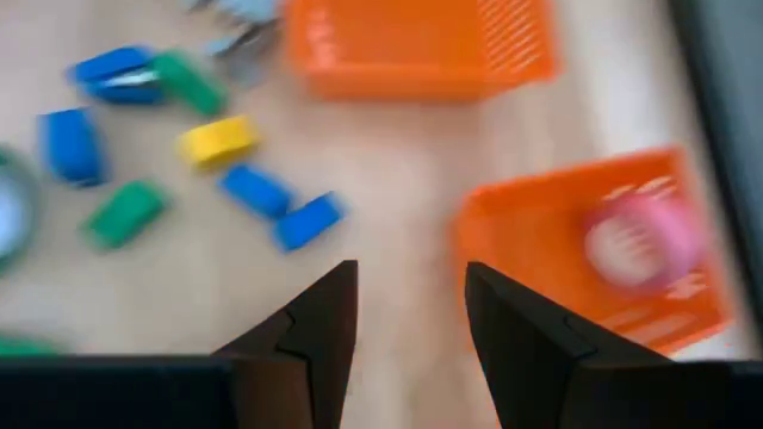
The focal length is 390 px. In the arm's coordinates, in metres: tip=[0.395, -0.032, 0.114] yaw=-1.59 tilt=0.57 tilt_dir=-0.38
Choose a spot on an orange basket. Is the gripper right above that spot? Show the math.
Orange basket: pixel (398, 49)
Where the gripper would land: (351, 279)
Gap right in the picture: about 0.029 m
Gap up in the picture: about 0.151 m
Picture right, in the arm's axes = (cos(yaw), sin(yaw)) = (cos(-1.59), sin(-1.59)) = (-0.019, -1.000)
Picture up, in the arm's axes = (-sin(yaw), cos(yaw)) = (1.000, -0.019)
Move = gap right * picture right + gap up * picture up = 0.029 * (-0.019, -1.000) + 0.151 * (1.000, -0.019) = (0.150, -0.032) m
New position = tip + move = (0.395, -0.032) + (0.150, -0.032) = (0.545, -0.064) m
Distance to move = sqrt(0.150^2 + (-0.032)^2) = 0.153 m
Lined up (within 0.02 m)? 0.153 >= 0.02, so no
